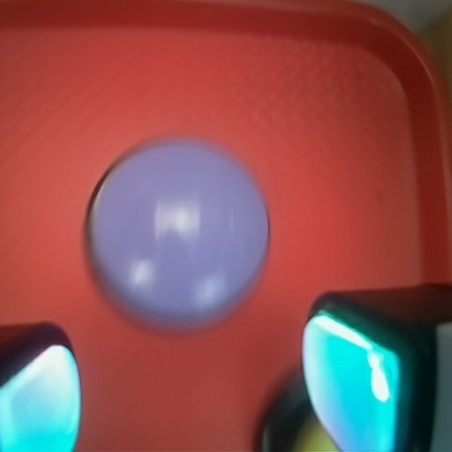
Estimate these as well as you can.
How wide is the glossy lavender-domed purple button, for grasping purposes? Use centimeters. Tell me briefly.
Just about 7.4 cm.
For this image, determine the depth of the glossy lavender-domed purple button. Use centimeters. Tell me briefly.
The camera is 12.5 cm from the glossy lavender-domed purple button.
